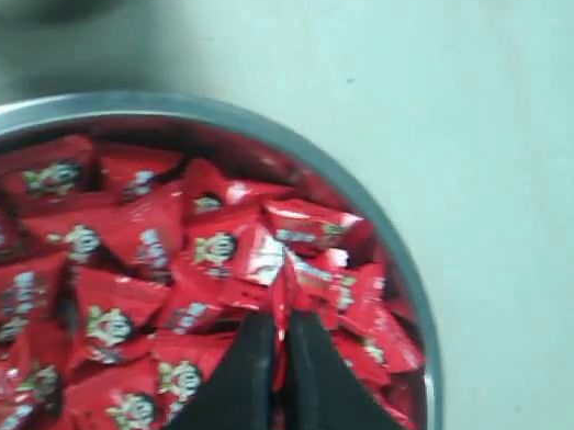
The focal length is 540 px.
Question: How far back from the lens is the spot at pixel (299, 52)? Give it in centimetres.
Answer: 22.4

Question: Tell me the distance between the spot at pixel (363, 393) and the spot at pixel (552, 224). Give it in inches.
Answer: 9.9

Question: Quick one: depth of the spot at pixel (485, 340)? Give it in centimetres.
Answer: 27.8

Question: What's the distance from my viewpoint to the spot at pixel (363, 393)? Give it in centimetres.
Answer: 8.4

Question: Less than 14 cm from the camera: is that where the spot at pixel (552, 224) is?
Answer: No

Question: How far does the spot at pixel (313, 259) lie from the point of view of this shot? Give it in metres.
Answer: 0.202

